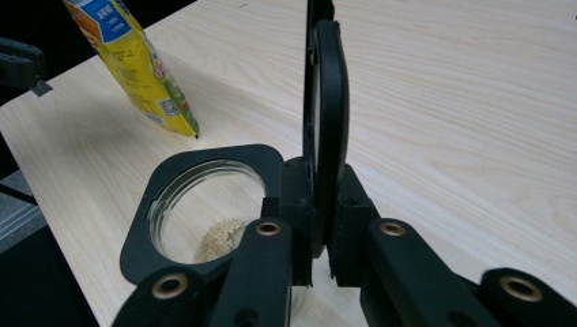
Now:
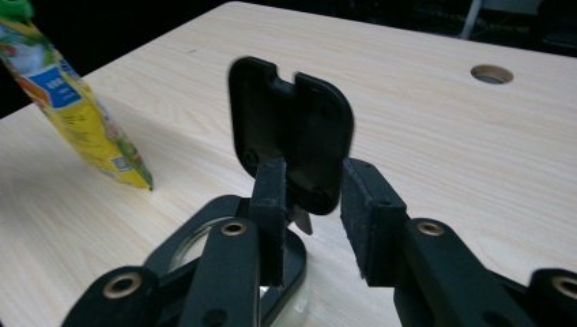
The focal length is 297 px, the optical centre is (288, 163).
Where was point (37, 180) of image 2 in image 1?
[94, 125]
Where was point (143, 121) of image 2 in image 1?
[192, 73]
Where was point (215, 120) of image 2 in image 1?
[264, 72]
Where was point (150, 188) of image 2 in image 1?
[196, 136]
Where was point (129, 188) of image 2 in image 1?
[176, 136]
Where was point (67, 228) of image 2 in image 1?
[118, 169]
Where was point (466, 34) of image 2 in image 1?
out of view
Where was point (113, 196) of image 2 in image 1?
[161, 143]
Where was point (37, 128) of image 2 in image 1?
[96, 79]
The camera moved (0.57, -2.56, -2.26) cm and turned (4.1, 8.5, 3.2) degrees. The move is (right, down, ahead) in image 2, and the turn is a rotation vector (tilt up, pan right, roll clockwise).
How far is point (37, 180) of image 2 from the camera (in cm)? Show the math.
In image 1: (94, 125)
Lens distortion: small
With the camera's turn undone = (94, 125) rotated by (-4.1, -8.5, -3.2) degrees = (24, 157)
Disparity in y = 157 − 180 = -23 px
Pixels from centre = 157 − 163 = -6 px
Depth = (focal length × move down − pixels from centre × move ahead) / disparity = (297 × (-2.56) − (-6) × (-2.26)) / (-23) = (-760.32 − 13.56) / (-23) = -773.88 / (-23) = 33.6 cm
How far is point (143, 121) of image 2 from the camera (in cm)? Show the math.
In image 1: (192, 73)
Lens distortion: small
With the camera's turn undone = (192, 73) rotated by (-4.1, -8.5, -3.2) degrees = (138, 98)
Disparity in y = 98 − 121 = -23 px
Pixels from centre = 98 − 163 = -65 px
Depth = (focal length × move down − pixels from centre × move ahead) / disparity = (297 × (-2.56) − (-65) × (-2.26)) / (-23) = (-760.32 − 146.9) / (-23) = -907.22 / (-23) = 39.4 cm
